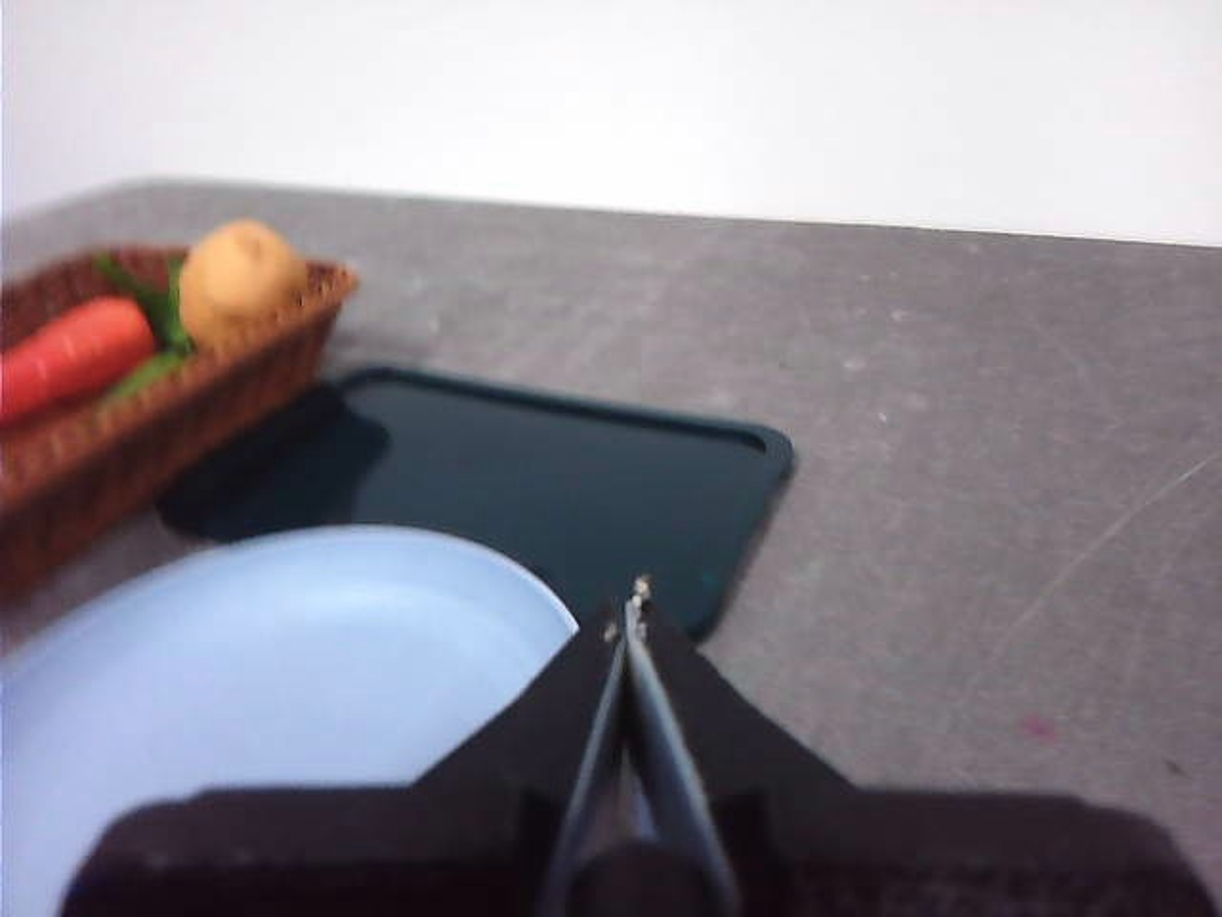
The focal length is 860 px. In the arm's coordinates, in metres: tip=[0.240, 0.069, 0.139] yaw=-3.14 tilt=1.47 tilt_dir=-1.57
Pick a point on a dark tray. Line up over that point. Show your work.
Dark tray: pixel (518, 480)
Spot straight below the gripper: below the image
Gap right in the image ~ -0.051 m
Gap up in the image ~ 0.240 m
Image right, in the arm's axes = (cos(yaw), sin(yaw)) = (cos(-3.14), sin(-3.14)) = (-1.000, -0.002)
Image up, in the arm's axes = (-sin(yaw), cos(yaw)) = (0.002, -1.000)
Move = gap right * image right + gap up * image up = -0.051 * (-1.000, -0.002) + 0.240 * (0.002, -1.000) = (0.051, -0.240) m
Goal = tip + move = (0.240, 0.069) + (0.051, -0.240) = (0.291, -0.171) m
Length of the move = sqrt(0.051**2 + (-0.240)**2) = 0.245 m
Lined up already (within 0.02 m)? 0.245 >= 0.02, so no
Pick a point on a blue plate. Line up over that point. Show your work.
Blue plate: pixel (251, 669)
Spot straight below the gripper: below the image
Gap right in the image ~ -0.135 m
Gap up in the image ~ 0.132 m
Image right, in the arm's axes = (cos(yaw), sin(yaw)) = (cos(-3.14), sin(-3.14)) = (-1.000, -0.002)
Image up, in the arm's axes = (-sin(yaw), cos(yaw)) = (0.002, -1.000)
Move = gap right * image right + gap up * image up = -0.135 * (-1.000, -0.002) + 0.132 * (0.002, -1.000) = (0.135, -0.132) m
Goal = tip + move = (0.240, 0.069) + (0.135, -0.132) = (0.375, -0.063) m
Length of the move = sqrt(0.135**2 + (-0.132)**2) = 0.189 m
Lined up already (within 0.02 m)? 0.189 >= 0.02, so no
